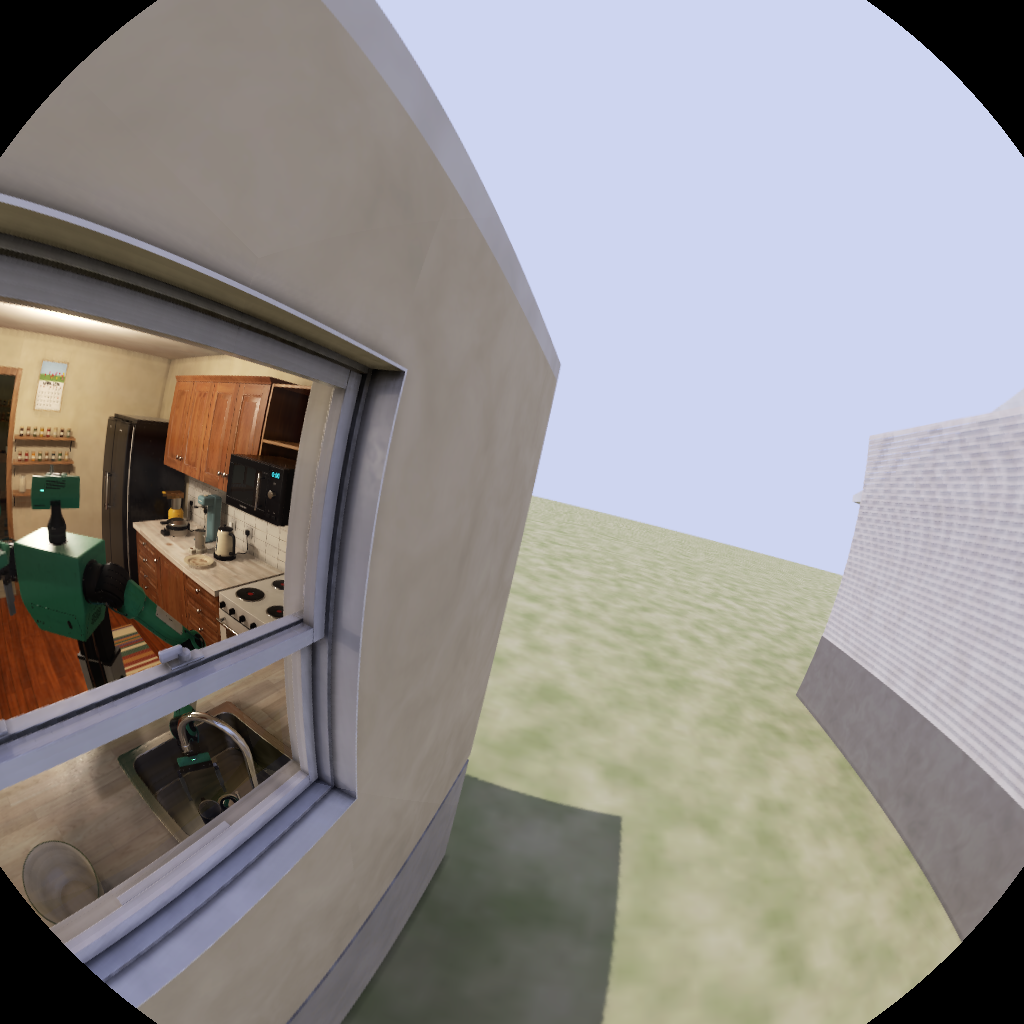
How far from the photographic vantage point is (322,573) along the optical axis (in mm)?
569

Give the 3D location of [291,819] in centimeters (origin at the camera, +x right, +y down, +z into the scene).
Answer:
(-47.0, 65.6, 50.9)

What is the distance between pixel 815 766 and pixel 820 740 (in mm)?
1062

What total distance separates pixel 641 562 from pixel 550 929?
19.320 meters

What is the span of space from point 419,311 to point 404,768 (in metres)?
1.296

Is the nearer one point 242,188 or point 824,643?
point 242,188

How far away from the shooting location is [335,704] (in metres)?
0.627

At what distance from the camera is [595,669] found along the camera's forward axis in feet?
22.358

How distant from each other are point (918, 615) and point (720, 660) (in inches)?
208.32

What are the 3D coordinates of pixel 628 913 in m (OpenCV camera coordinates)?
(1.031, 3.555, 1.821)

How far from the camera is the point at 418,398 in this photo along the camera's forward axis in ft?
2.163

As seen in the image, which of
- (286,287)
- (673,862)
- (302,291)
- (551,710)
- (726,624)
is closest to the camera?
(286,287)

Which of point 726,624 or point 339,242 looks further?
point 726,624

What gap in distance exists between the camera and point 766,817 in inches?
113.11

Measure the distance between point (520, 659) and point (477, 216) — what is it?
6968 mm

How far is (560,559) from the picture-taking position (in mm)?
16243

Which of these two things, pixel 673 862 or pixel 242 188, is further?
pixel 673 862

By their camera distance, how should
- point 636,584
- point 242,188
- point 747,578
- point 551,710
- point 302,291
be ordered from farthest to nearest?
point 747,578 > point 636,584 > point 551,710 > point 302,291 > point 242,188

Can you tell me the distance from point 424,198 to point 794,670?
11.773 meters

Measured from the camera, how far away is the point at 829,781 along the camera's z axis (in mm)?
3286

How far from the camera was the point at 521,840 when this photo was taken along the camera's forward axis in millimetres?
2704

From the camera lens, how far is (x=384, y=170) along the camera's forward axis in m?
0.348

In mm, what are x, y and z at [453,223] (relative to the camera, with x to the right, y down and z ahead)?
(-111, -548, 561)
